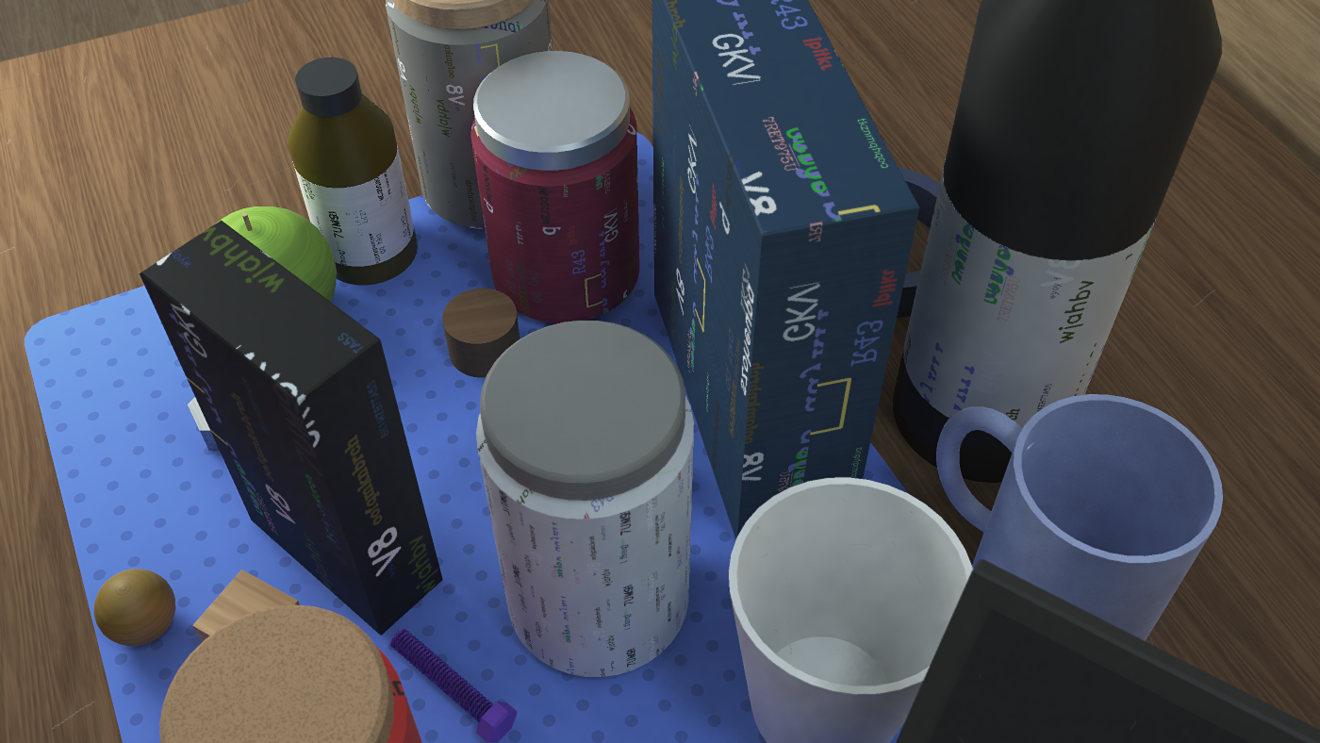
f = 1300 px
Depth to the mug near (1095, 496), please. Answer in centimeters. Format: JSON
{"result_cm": 57.7}

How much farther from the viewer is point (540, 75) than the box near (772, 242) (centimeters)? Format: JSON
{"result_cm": 17.6}

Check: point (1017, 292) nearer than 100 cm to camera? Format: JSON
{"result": true}

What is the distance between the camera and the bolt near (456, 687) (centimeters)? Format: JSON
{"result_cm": 55.3}

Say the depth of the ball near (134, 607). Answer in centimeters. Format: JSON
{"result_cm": 55.7}

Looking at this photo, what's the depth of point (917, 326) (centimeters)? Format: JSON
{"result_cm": 59.9}

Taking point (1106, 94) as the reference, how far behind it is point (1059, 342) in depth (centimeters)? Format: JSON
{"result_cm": 10.1}

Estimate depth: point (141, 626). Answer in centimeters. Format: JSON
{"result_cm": 55.9}

